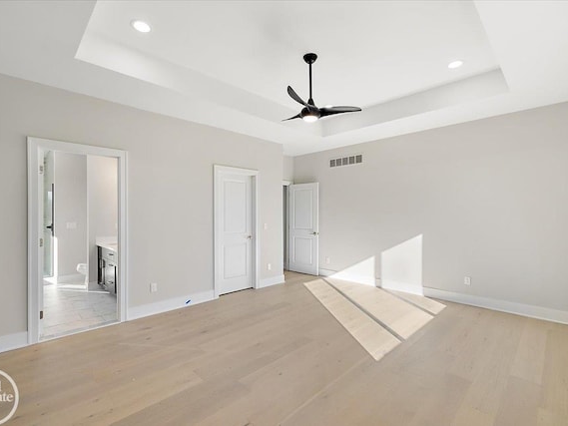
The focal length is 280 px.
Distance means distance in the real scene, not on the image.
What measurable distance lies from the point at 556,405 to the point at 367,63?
3.53 metres

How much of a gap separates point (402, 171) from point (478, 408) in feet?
12.6

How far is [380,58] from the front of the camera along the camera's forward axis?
10.4 feet

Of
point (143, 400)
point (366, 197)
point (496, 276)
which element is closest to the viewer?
point (143, 400)

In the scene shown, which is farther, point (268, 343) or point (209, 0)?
point (268, 343)

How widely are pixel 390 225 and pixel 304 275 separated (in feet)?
7.33

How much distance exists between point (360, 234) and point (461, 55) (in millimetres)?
3408

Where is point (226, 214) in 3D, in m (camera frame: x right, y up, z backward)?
(-1.02, -0.04, -4.95)

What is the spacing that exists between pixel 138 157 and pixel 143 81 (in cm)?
110

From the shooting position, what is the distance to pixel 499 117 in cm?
414

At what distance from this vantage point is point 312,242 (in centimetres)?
643

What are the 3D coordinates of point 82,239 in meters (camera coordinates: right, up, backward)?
(-4.17, -0.56, -5.76)

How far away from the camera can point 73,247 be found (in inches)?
222

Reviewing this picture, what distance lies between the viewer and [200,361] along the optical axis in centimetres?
268

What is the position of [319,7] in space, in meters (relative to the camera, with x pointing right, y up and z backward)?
(0.30, 1.73, -2.38)

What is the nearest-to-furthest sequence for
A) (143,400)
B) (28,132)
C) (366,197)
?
(143,400) < (28,132) < (366,197)

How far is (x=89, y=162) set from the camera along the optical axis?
511 cm

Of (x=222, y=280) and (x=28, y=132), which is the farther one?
(x=222, y=280)

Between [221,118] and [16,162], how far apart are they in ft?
7.91

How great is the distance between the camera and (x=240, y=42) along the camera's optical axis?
112 inches

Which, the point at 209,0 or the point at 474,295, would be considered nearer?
the point at 209,0

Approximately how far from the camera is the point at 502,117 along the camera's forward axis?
4.12m

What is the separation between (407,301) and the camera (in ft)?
14.9
